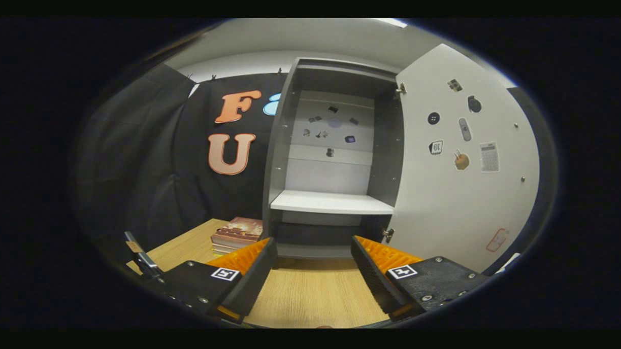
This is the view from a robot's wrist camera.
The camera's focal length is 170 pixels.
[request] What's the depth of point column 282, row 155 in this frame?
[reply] 56 cm
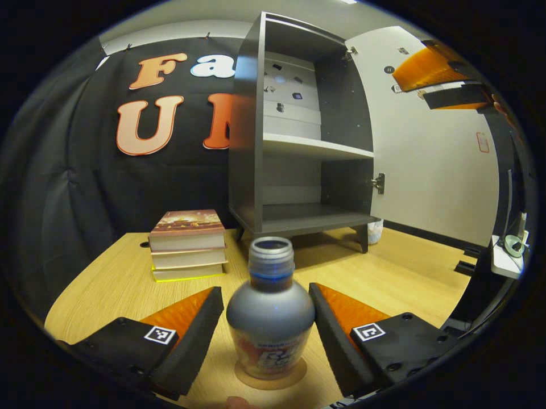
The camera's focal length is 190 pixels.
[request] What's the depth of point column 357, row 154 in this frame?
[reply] 21 cm
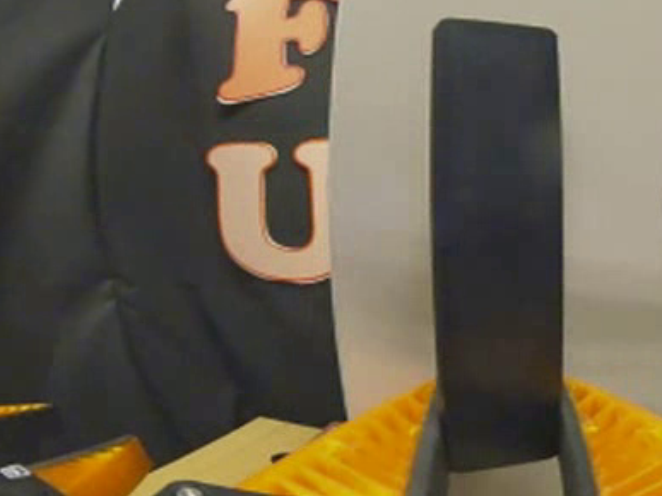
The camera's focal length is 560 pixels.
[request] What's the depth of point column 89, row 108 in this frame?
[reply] 95 cm
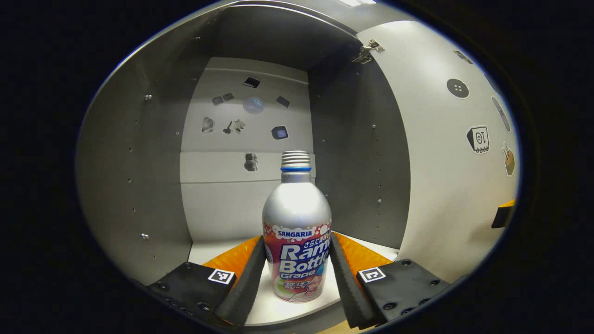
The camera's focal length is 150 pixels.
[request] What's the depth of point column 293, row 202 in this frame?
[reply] 11 cm
